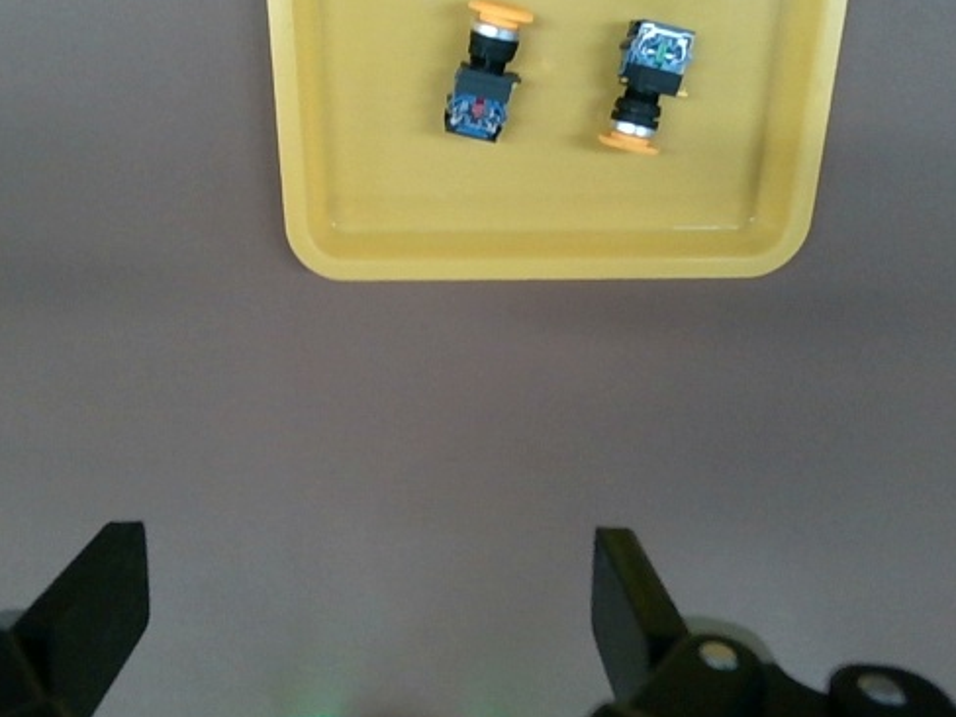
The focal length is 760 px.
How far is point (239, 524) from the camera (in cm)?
59.3
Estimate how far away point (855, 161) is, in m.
0.493
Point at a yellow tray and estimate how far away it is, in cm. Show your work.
Pixel: (312, 214)
Edge pixels: (272, 49), (840, 46)
Size in the image = sqrt((840 - 272)**2 + (49 - 46)**2) = 568 px
True size ~ 33.9 cm
Depth = focal length * true size / size in the image = 760 * 33.9 / 568 = 45.4 cm
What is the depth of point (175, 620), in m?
0.626
